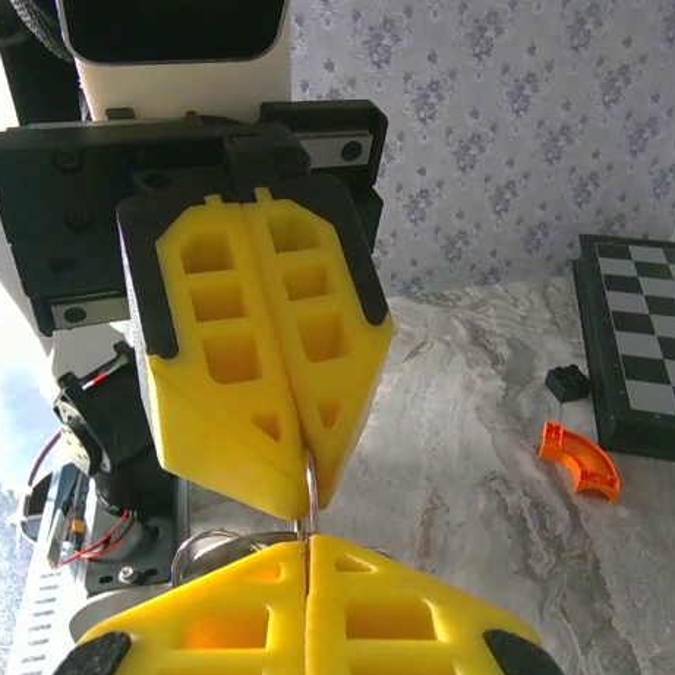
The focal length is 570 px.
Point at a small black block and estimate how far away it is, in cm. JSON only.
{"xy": [565, 381], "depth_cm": 58.3}
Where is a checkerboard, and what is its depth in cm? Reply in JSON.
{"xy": [672, 315], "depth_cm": 62.1}
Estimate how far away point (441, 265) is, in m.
0.80
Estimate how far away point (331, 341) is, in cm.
11.9
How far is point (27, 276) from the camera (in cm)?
14.2
